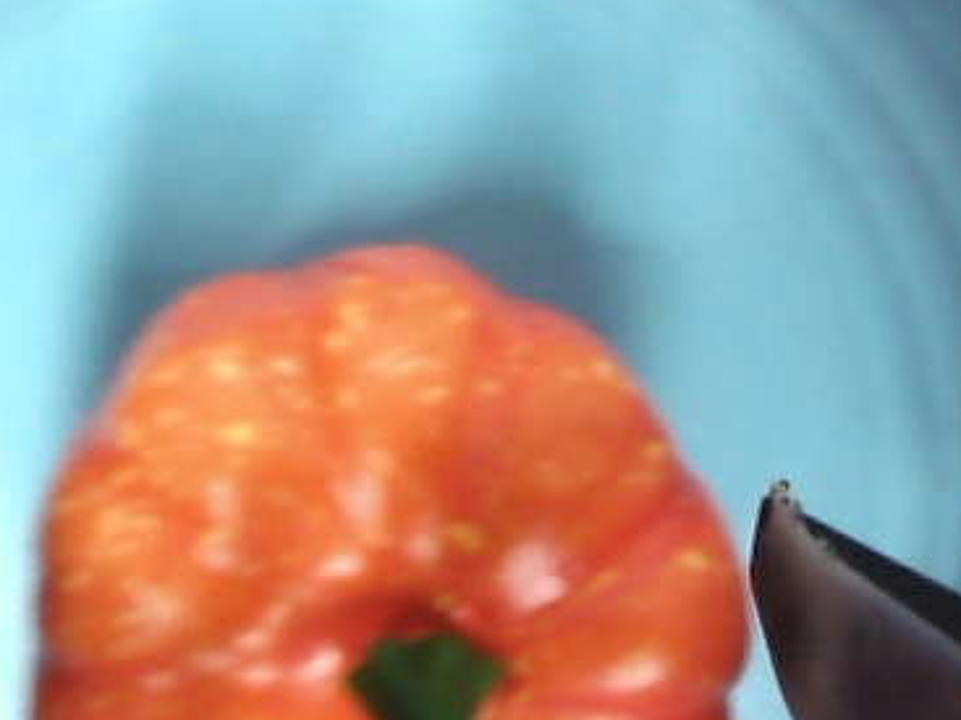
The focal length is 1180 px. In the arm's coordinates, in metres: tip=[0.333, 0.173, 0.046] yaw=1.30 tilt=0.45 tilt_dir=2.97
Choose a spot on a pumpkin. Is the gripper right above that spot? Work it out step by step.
Pumpkin: at (391, 543)
Going straight down, the gripper lands at: (344, 528)
Offset right in the picture ≈ 0.005 m
Offset up in the picture ≈ 0.001 m
Picture right, in the arm's axes = (cos(yaw), sin(yaw)) = (cos(1.30), sin(1.30)) = (0.267, 0.964)
Picture up, in the arm's axes = (-sin(yaw), cos(yaw)) = (-0.964, 0.267)
Move = offset right * picture right + offset up * picture up = 0.005 * (0.267, 0.964) + 0.001 * (-0.964, 0.267) = (0.000, 0.005) m
Goal = tip + move = (0.333, 0.173) + (0.000, 0.005) = (0.333, 0.178) m
Length of the move = sqrt(0.000^2 + 0.005^2) = 0.005 m
Lined up (within 0.02 m)? 0.005 < 0.02, so yes
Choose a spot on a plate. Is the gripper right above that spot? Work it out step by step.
Plate: at (276, 19)
Going straight down, the gripper lands at: (344, 528)
Offset right in the picture ≈ -0.012 m
Offset up in the picture ≈ 0.067 m
Picture right, in the arm's axes = (cos(yaw), sin(yaw)) = (cos(1.30), sin(1.30)) = (0.267, 0.964)
Picture up, in the arm's axes = (-sin(yaw), cos(yaw)) = (-0.964, 0.267)
Move = offset right * picture right + offset up * picture up = -0.012 * (0.267, 0.964) + 0.067 * (-0.964, 0.267) = (-0.068, 0.006) m
Goal = tip + move = (0.333, 0.173) + (-0.068, 0.006) = (0.265, 0.179) m
Length of the move = sqrt((-0.068)^2 + 0.006^2) = 0.068 m
Lined up (within 0.02 m)? 0.068 >= 0.02, so no
